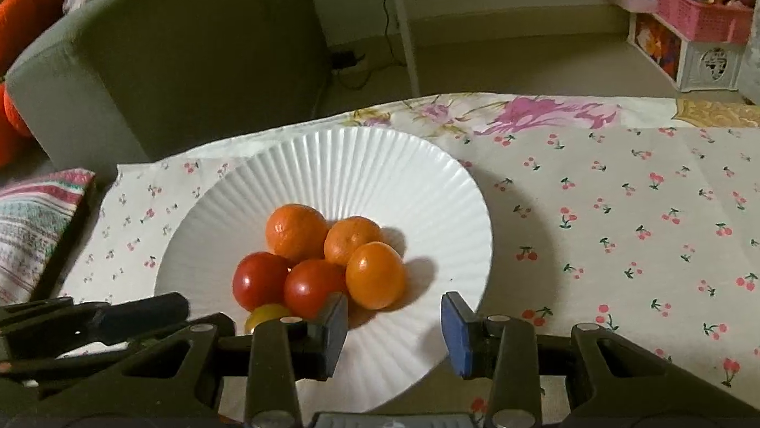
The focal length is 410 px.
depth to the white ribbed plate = 10.9 inches
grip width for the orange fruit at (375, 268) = 1.2 inches
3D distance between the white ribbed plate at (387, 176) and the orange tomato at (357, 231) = 2.2 inches
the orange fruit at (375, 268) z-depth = 8.1 inches
